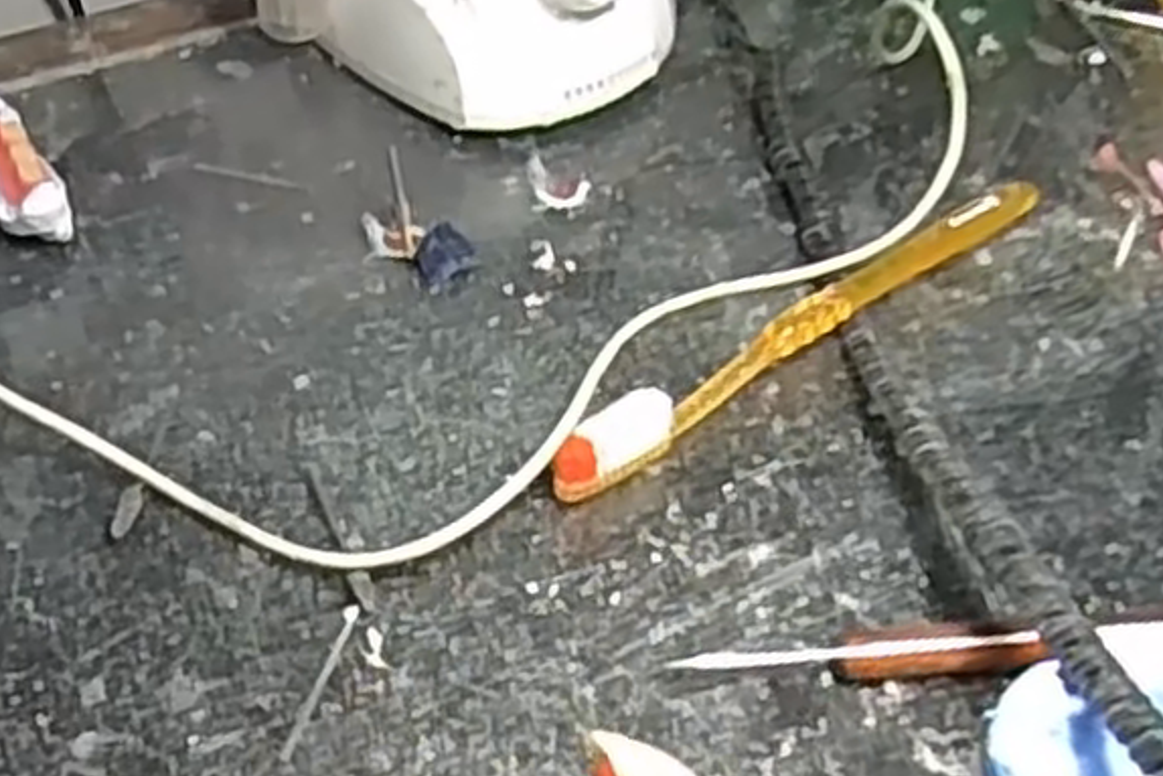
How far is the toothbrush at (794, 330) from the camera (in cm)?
41.7
